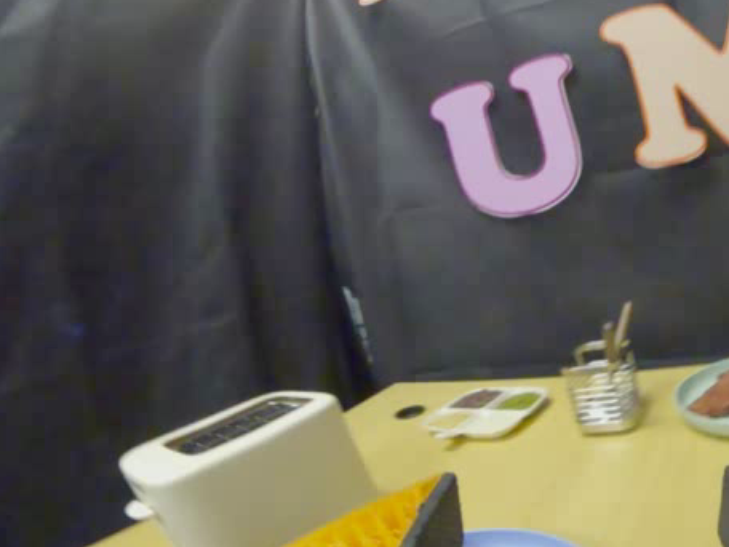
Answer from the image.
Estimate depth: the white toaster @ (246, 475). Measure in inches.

16.0 inches

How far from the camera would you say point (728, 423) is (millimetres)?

423 millimetres

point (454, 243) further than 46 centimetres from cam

yes

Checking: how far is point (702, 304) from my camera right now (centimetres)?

75.7 centimetres

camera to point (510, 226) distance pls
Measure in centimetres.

98.5 centimetres

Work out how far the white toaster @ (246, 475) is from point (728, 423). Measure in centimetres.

47.3 centimetres

